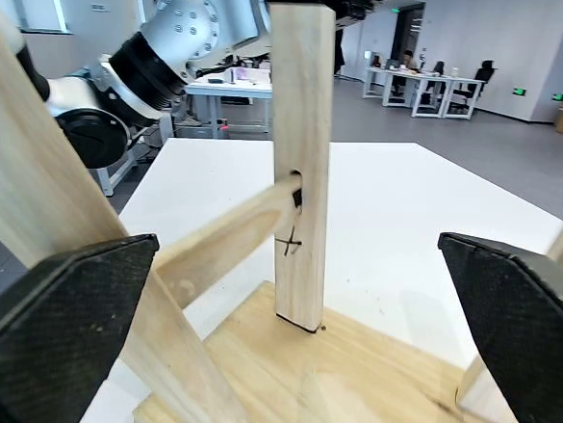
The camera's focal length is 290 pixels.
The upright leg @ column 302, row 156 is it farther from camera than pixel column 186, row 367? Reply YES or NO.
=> YES.
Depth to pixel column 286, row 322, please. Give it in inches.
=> 9.9 in.
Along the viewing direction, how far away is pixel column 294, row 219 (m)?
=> 0.213 m.
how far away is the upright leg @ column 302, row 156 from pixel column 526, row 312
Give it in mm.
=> 150 mm.
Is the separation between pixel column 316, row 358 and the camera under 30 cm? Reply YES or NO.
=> YES.
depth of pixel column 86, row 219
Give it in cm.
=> 8.8 cm.
